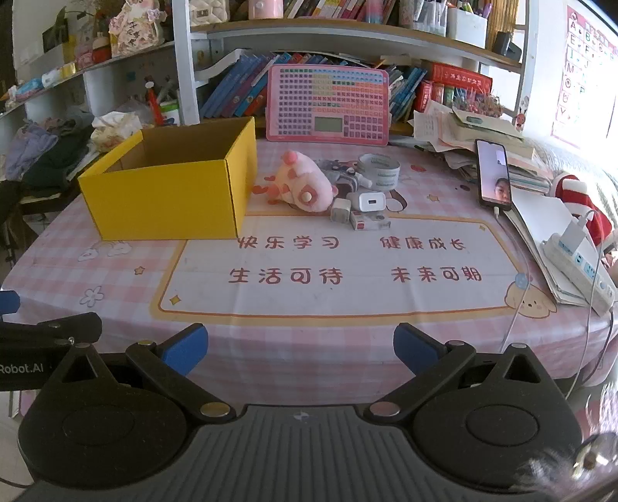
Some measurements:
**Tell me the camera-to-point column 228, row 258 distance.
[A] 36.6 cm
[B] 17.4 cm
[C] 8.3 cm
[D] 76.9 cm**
A

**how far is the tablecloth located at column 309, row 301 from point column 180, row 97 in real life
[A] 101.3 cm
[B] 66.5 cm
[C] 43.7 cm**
B

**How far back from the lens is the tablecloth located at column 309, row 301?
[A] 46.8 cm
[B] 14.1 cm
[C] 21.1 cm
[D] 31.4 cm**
D

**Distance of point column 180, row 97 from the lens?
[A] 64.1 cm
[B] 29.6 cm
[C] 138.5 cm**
A

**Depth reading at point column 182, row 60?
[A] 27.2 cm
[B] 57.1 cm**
B

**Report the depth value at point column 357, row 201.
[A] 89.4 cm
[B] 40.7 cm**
B

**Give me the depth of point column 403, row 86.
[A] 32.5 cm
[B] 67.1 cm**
B

